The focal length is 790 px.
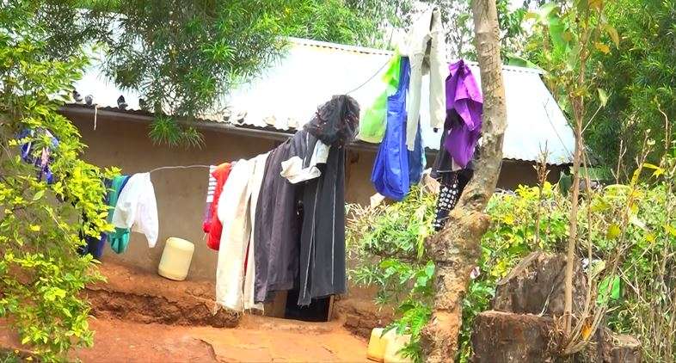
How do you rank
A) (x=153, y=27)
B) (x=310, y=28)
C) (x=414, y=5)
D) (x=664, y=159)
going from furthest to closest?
(x=414, y=5)
(x=310, y=28)
(x=153, y=27)
(x=664, y=159)

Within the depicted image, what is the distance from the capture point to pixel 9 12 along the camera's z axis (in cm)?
534

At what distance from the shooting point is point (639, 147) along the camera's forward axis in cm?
824

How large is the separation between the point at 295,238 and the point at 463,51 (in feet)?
41.0

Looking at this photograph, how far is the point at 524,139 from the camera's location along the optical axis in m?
9.60

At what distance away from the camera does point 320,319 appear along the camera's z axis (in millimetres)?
10516

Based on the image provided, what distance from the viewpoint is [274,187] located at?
5.27 meters

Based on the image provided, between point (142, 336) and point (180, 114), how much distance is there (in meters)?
2.69

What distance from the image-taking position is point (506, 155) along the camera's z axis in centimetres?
915

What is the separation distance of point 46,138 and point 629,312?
3996 mm

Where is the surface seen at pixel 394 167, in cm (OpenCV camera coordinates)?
(35, -9, 493)

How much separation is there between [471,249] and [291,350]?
5095 millimetres

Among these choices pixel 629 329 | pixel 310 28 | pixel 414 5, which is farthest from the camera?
pixel 414 5

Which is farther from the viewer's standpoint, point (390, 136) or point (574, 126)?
point (390, 136)

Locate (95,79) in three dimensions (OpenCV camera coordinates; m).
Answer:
(-2.70, -1.14, 8.84)

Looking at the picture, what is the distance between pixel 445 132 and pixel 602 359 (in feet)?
5.89

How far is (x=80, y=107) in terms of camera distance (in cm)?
832

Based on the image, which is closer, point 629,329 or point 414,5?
point 629,329

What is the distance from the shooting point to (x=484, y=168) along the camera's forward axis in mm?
3867

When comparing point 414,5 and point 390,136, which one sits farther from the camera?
point 414,5

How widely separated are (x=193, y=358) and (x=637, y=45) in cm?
562

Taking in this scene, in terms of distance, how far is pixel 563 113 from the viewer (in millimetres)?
9828

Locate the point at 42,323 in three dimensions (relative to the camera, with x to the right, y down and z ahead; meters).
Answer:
(-1.90, 0.92, 5.11)
